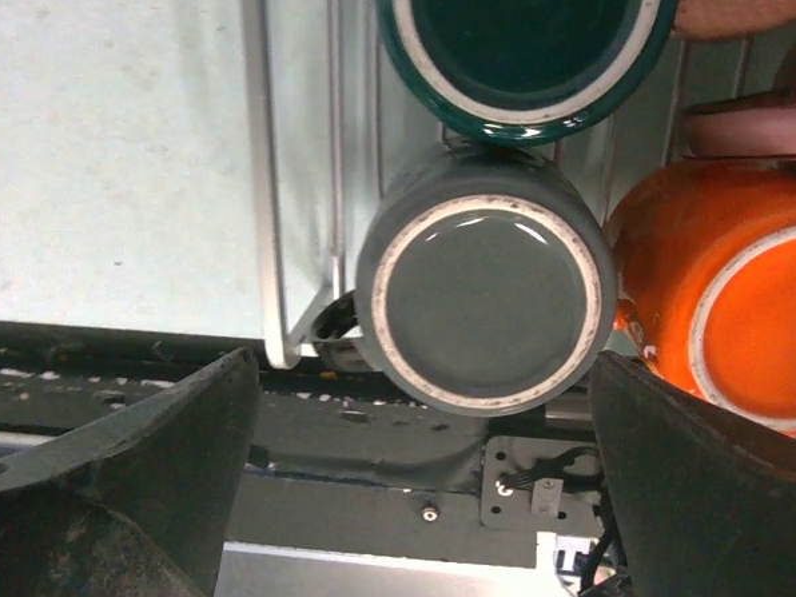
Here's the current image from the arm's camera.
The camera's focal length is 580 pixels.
gripper needs to line up with the orange cup — move left or right? right
Horizontal direction for moving the orange cup to the dark teal ceramic mug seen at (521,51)? (left/right) left
What vertical direction in the picture is the orange cup from the dark teal ceramic mug, up or down? down
In the direction the gripper is pointing, would moving 3.6 cm take the fingertips beyond the dark teal ceramic mug? no
